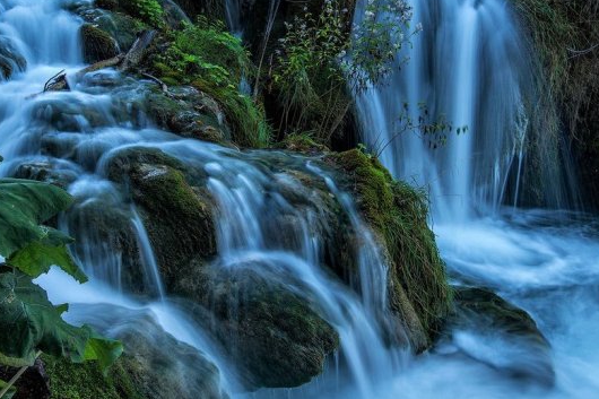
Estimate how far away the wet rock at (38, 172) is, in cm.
359.6
